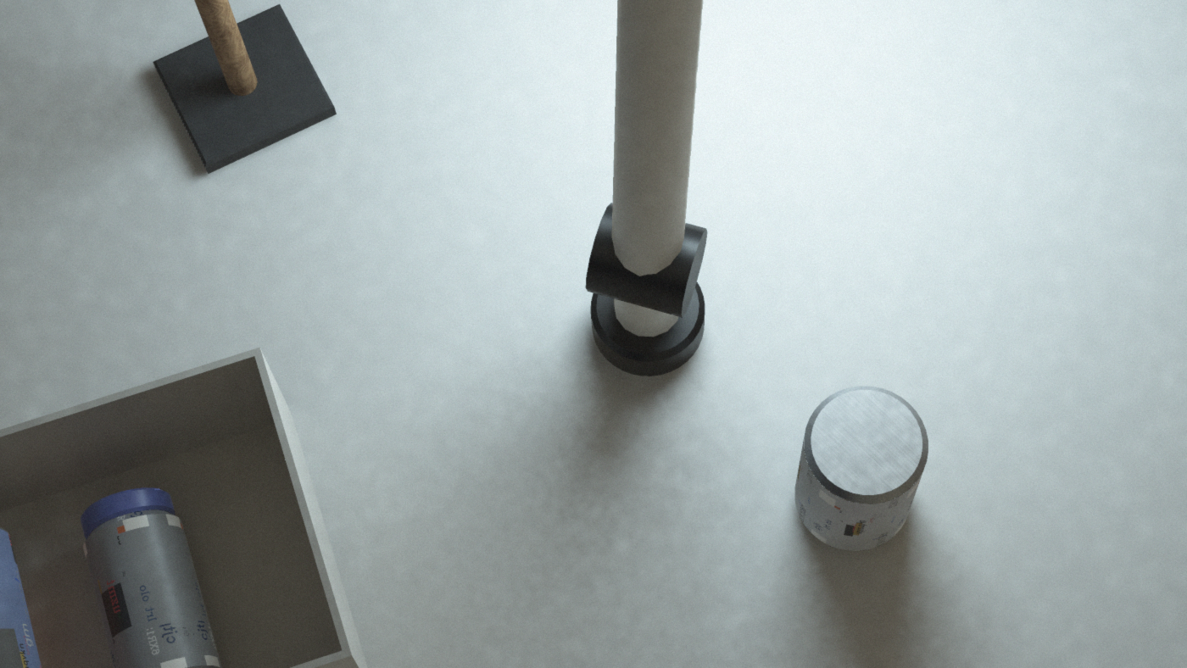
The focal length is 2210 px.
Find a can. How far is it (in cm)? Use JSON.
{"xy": [860, 467], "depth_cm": 130.6}
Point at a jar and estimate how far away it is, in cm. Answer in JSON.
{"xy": [147, 582], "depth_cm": 134.0}
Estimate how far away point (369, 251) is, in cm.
148.7
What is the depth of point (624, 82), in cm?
116.9
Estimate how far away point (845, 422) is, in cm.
131.6
